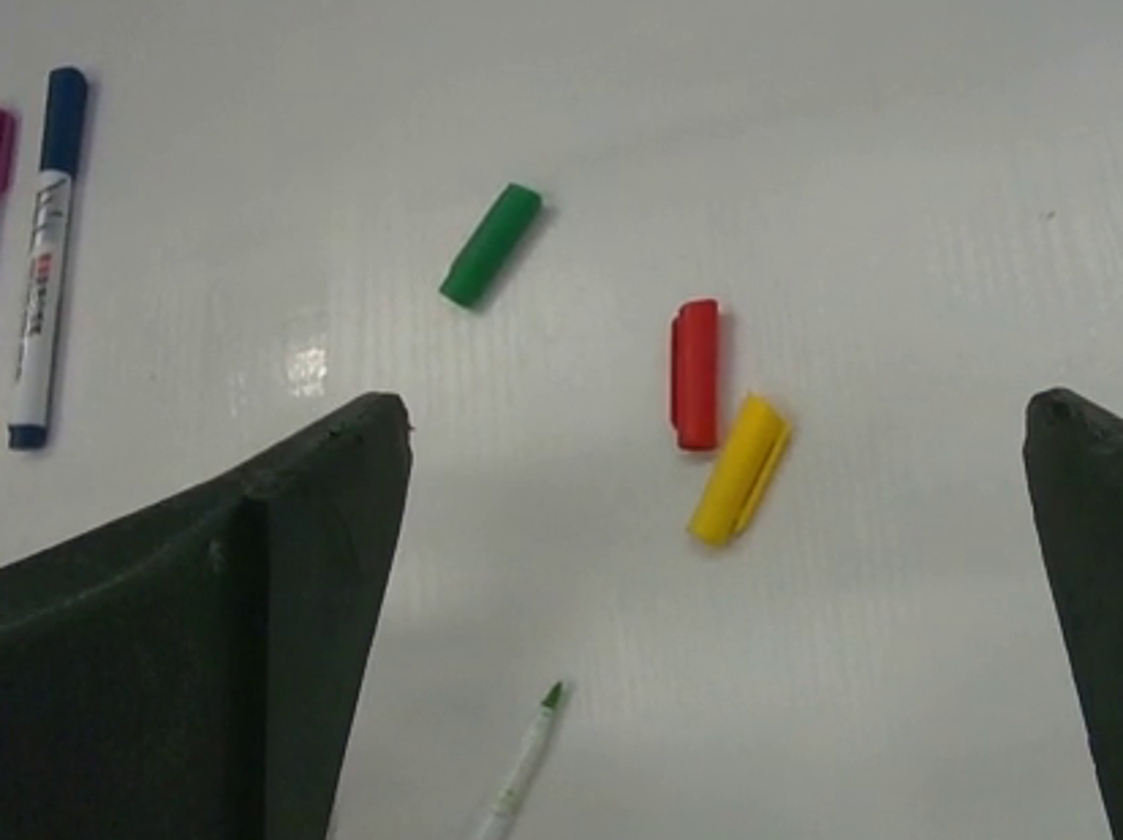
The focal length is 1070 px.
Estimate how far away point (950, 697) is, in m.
0.27
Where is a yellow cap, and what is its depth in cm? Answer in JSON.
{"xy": [754, 444], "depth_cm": 29.0}
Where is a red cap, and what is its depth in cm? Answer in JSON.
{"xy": [694, 327], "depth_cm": 30.3}
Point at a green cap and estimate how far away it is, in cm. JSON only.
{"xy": [515, 213], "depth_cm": 32.8}
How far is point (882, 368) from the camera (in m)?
0.30
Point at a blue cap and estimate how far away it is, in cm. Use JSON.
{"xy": [66, 85], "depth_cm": 39.0}
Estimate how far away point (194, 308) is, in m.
0.36
